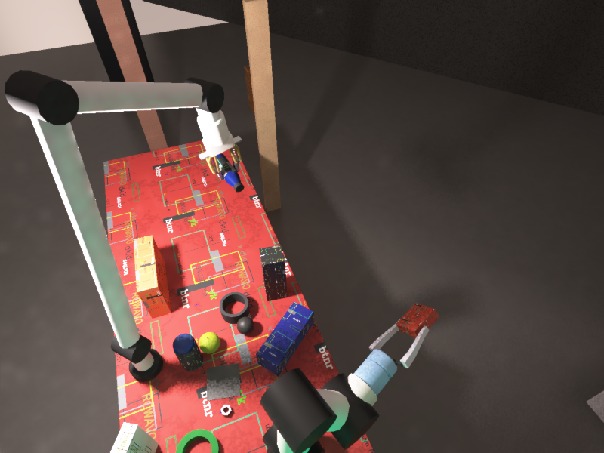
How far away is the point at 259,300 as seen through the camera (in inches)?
52.68

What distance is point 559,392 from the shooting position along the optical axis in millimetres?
1726

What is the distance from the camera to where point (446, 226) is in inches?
94.99

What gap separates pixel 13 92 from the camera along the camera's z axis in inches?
23.73

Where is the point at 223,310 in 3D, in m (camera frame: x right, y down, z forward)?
(-0.256, 0.276, 1.257)

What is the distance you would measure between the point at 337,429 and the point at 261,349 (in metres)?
0.381

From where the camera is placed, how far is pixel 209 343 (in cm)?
117.1

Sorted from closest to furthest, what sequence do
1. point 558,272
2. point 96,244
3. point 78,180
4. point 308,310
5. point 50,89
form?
point 50,89
point 78,180
point 96,244
point 308,310
point 558,272

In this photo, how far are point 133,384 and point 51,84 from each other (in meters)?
0.892

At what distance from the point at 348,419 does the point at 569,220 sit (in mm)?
2320

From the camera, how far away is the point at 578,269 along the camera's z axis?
2.183m

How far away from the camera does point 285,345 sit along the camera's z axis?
1148 mm

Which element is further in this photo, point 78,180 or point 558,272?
point 558,272

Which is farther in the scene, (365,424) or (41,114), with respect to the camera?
(365,424)

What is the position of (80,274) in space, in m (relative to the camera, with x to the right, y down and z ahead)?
(-1.261, 0.273, 2.180)

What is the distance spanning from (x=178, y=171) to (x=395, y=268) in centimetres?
128.6

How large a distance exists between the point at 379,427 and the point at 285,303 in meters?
0.769

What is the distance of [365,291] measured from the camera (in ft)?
6.857

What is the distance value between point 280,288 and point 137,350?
1.543ft

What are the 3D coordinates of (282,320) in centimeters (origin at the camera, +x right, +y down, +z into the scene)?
(-6.0, 29.5, 120.3)

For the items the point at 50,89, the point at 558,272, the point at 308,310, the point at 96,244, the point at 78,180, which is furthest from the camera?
the point at 558,272

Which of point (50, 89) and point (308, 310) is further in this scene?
point (308, 310)

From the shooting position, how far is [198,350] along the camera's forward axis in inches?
44.56
